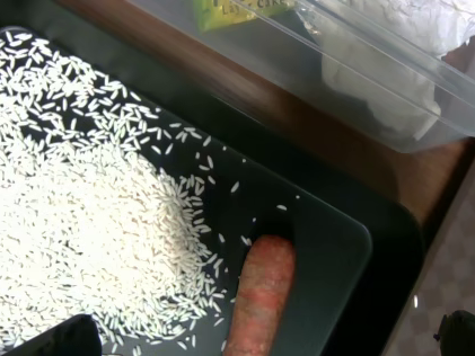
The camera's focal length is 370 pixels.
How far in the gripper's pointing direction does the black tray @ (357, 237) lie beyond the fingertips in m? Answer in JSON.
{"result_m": 0.121}

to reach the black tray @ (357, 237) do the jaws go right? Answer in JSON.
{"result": true}

